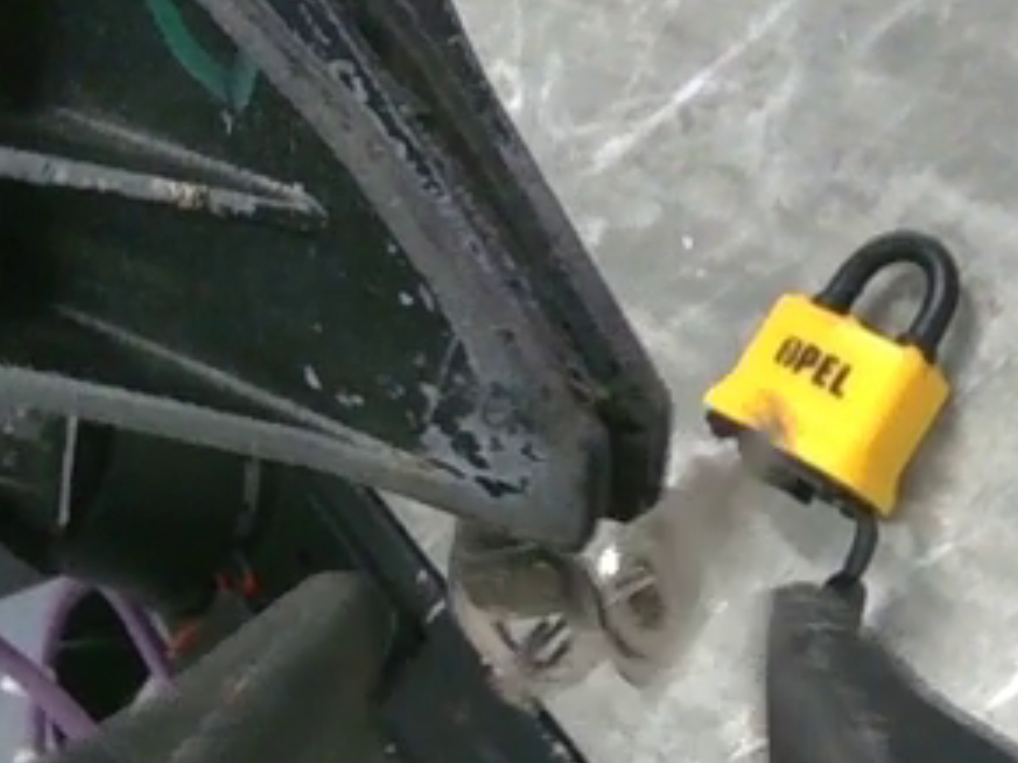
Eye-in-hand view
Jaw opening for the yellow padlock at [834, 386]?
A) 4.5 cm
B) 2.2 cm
A
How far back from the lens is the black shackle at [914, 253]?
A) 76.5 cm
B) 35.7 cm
B
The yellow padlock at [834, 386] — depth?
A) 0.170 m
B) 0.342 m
B
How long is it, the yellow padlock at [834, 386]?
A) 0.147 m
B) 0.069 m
B
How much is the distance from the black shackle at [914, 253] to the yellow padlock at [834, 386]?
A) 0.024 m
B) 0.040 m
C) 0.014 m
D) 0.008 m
B
